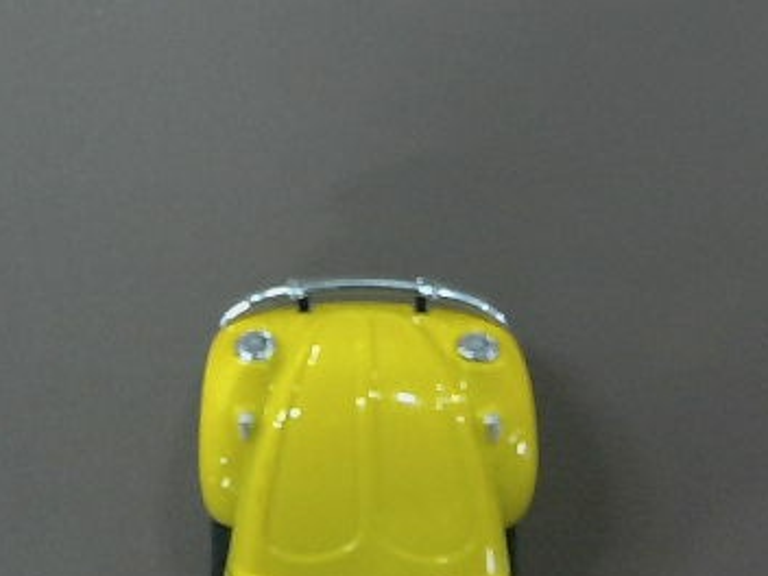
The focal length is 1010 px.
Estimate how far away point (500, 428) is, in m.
0.133
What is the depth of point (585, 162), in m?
0.176
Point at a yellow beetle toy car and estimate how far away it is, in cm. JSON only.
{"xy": [365, 420], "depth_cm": 12.5}
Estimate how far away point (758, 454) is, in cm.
16.9
